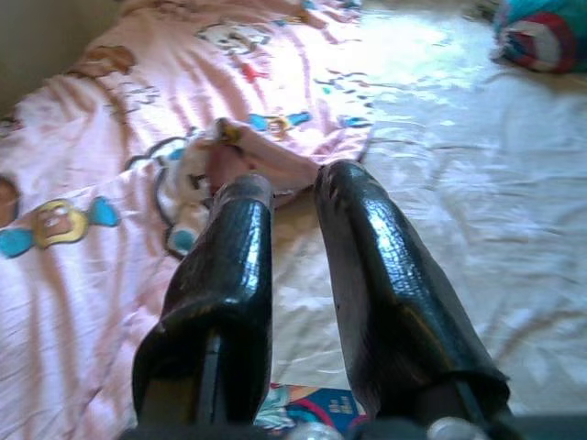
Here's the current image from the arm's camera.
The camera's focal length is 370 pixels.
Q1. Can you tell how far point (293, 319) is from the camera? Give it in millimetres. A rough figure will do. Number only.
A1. 414

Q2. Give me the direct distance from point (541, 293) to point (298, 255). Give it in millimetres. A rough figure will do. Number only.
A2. 298

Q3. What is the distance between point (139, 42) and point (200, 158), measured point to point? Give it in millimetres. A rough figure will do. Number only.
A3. 606

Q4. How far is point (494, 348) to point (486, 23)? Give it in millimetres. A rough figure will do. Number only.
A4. 946

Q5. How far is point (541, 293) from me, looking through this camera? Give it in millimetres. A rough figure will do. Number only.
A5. 439

